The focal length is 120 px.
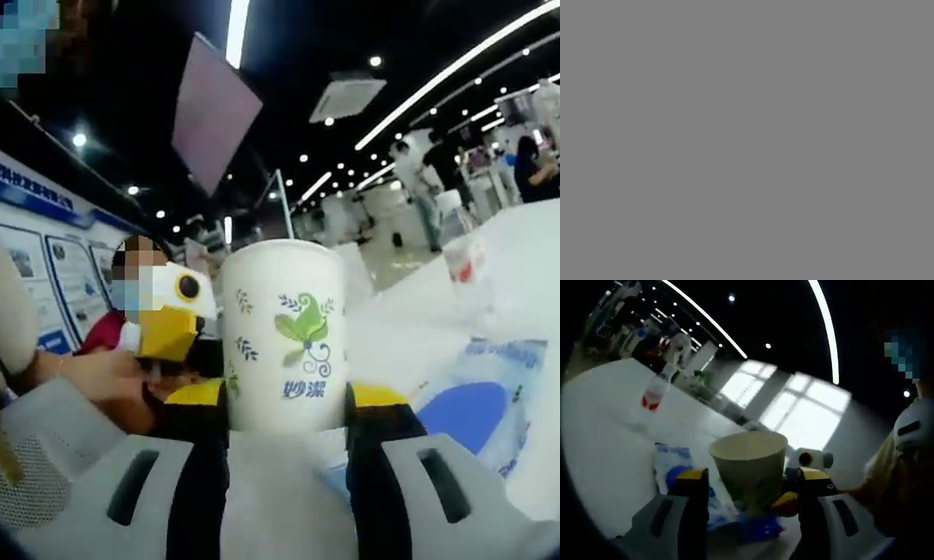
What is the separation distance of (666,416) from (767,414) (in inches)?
111.15

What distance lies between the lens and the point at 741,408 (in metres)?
3.600

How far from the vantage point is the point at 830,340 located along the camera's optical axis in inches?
51.52

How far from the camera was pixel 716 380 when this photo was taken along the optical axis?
504.7 cm

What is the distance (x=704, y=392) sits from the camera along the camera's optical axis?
2987 millimetres

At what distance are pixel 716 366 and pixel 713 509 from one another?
5.991m

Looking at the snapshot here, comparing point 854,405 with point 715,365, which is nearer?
point 854,405

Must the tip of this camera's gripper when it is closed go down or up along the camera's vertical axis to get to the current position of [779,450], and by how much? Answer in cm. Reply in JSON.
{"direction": "up", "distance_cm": 2.6}

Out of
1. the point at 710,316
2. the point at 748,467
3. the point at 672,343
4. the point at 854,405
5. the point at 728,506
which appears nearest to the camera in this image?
the point at 748,467

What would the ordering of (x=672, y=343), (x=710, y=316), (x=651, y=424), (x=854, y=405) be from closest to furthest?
(x=651, y=424)
(x=672, y=343)
(x=854, y=405)
(x=710, y=316)

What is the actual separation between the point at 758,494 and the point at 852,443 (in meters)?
2.552

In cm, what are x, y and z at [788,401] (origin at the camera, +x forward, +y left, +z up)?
(293.0, -89.9, 36.6)

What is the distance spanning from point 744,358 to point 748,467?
16.985ft

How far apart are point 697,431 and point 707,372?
18.528 feet

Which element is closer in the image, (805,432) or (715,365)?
(805,432)

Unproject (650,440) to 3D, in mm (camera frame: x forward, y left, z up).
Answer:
(215, 239, -55)

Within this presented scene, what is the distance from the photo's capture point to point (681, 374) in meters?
2.485

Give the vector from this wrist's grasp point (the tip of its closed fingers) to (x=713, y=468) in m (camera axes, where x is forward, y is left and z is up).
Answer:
(0.203, 0.112, -0.100)

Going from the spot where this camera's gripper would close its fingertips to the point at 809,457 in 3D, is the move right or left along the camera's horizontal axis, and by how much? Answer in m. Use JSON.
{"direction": "right", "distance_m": 0.104}

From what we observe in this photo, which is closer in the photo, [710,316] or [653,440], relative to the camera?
[653,440]

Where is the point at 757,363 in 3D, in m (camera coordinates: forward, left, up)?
(4.149, -0.209, 1.912)

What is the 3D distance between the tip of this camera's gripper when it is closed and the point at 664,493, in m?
0.153

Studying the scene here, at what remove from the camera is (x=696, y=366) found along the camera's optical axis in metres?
4.675

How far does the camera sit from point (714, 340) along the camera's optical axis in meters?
4.605

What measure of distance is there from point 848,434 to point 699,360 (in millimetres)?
5720

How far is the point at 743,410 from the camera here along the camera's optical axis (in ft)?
11.605

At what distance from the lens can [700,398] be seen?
2.680m
